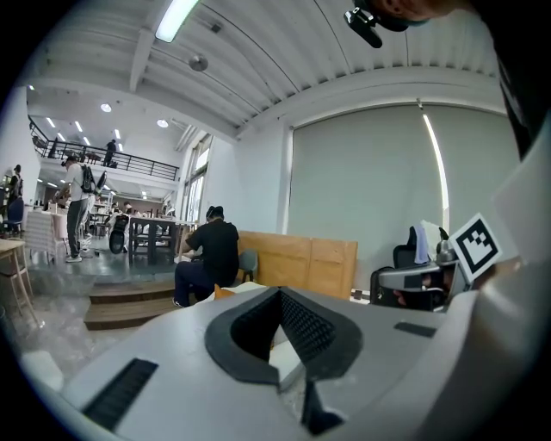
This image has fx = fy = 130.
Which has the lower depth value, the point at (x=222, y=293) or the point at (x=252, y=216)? the point at (x=222, y=293)
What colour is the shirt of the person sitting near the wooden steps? Black
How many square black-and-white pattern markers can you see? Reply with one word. One
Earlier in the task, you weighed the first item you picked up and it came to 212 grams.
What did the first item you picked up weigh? 212 grams
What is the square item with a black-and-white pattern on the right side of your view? A fiducial marker tag
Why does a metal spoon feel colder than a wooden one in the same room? Metal conducts heat away from your hand faster than wood does.
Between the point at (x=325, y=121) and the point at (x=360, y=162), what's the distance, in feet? roughly 2.5 feet
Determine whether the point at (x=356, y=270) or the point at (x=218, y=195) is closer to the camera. the point at (x=356, y=270)
